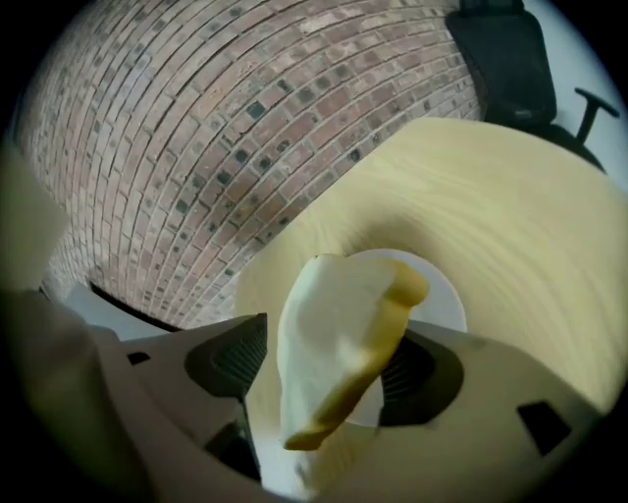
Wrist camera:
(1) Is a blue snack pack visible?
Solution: no
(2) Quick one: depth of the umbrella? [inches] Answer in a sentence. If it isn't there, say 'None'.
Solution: None
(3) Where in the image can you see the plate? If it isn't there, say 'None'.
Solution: column 444, row 296
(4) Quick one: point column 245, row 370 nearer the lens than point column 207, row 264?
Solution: yes
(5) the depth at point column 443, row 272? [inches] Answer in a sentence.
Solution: It's roughly 4.1 in from the lens.
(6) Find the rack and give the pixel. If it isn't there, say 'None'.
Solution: None
